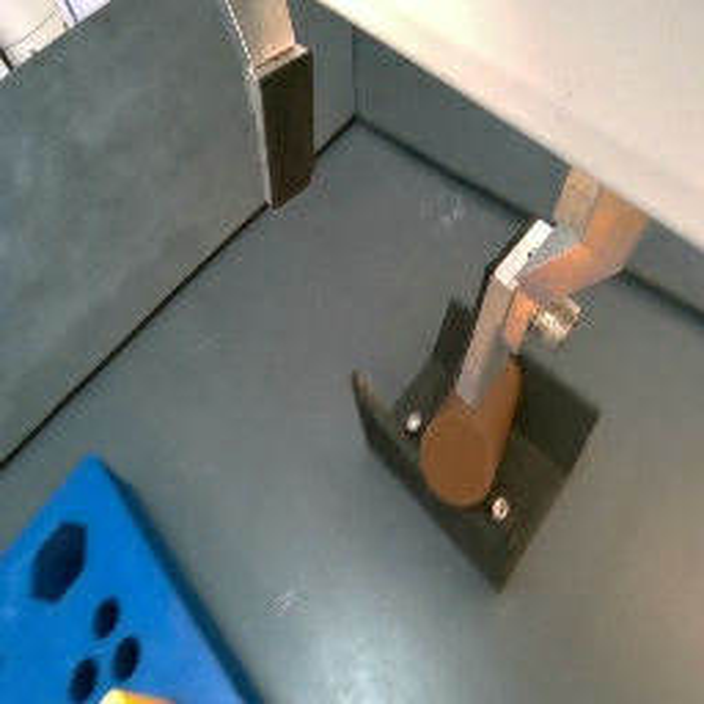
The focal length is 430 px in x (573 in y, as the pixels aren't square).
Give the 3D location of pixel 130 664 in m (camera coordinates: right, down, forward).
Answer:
(-0.134, 0.146, 0.268)

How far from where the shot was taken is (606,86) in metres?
0.06

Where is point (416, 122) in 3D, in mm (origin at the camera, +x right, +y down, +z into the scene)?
(80, -192, 471)

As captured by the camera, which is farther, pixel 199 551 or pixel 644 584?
pixel 199 551

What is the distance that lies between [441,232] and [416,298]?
67 mm

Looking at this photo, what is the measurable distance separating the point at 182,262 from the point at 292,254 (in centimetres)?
11.8

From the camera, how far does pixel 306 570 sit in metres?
0.30

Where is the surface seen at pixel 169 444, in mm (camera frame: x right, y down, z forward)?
(-154, 59, 378)

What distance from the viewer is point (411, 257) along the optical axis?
41.7 centimetres

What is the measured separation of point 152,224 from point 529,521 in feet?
1.33

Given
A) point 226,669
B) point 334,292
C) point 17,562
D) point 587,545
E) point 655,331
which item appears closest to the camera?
point 226,669

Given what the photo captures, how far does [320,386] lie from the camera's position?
1.220 ft

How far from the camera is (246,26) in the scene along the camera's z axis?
123 mm

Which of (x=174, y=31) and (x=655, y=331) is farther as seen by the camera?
(x=174, y=31)

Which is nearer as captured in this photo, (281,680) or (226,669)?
(226,669)

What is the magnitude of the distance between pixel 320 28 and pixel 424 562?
0.46 m

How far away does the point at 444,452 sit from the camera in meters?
0.23

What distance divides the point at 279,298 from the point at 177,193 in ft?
0.47

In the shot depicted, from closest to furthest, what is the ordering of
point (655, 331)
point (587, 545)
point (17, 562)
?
1. point (587, 545)
2. point (17, 562)
3. point (655, 331)

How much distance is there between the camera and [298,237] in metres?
0.46

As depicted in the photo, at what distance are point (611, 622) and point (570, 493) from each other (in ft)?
0.20

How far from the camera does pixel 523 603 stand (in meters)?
0.27

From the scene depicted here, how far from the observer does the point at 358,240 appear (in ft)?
1.45
